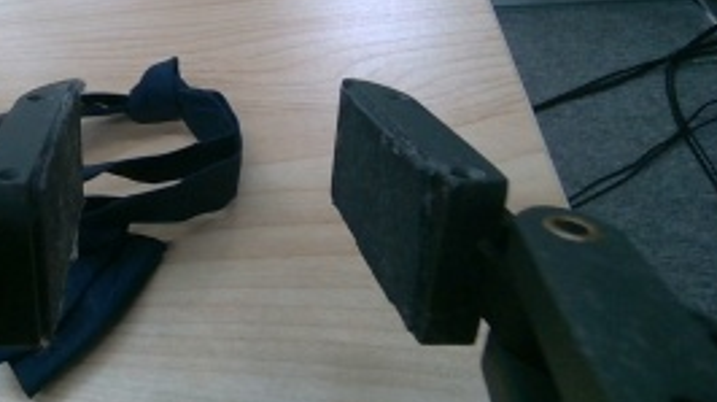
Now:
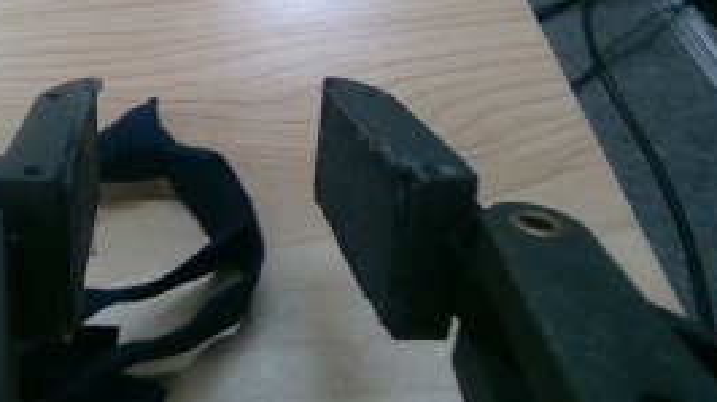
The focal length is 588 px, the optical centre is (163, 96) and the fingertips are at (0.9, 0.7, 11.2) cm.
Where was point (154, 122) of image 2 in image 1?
[175, 75]
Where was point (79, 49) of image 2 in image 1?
[126, 38]
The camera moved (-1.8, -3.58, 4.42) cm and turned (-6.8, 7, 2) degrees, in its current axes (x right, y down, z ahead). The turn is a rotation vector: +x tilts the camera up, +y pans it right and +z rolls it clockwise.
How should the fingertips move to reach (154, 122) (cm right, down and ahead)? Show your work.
In image 1: (175, 75)
Lens distortion: small
With the camera's turn undone = (175, 75) rotated by (6.8, -7, -2) degrees = (101, 5)
Parallax in y = 5 - 122 = -117 px
Pixels from centre = 5 - 96 = -91 px
Depth = (focal length × move down - pixels from centre × move ahead) / parallax = (588 × (-3.58) - (-91) × 4.42) / (-117) = (-2105.04 - (-402.22)) / (-117) = -1702.82 / (-117) = 14.6 cm
Right of the camera = (x - centre x) × depth / focal length = (154 - 163) × 14.6 / 588 = -0.2 cm
Down from the camera = (y - centre y) × depth / focal length = (122 - 96) × 14.6 / 588 = 0.6 cm
From the fingertips = (right, down, depth) - fingertips = (-0.2, 0.6, 14.6) - (0.9, 0.7, 11.2) = (-1.1, -0.1, 3.4) cm
Between the fingers? no
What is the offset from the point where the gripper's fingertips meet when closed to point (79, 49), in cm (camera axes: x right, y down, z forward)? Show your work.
In image 1: (126, 38)
Lens distortion: small
With the camera's turn undone = (126, 38) rotated by (6.8, -7, -2) degrees = (48, -33)
Parallax in y = -33 - 49 = -82 px
Pixels from centre = -33 - 96 = -129 px
Depth = (focal length × move down - pixels from centre × move ahead) / parallax = (588 × (-3.58) - (-129) × 4.42) / (-82) = (-2105.04 - (-570.18)) / (-82) = -1534.86 / (-82) = 18.7 cm
Right of the camera = (x - centre x) × depth / focal length = (79 - 163) × 18.7 / 588 = -2.7 cm
Down from the camera = (y - centre y) × depth / focal length = (49 - 96) × 18.7 / 588 = -1.5 cm
From the fingertips = (right, down, depth) - fingertips = (-2.7, -1.5, 18.7) - (0.9, 0.7, 11.2) = (-3.6, -2.2, 7.5) cm
Between the fingers? no
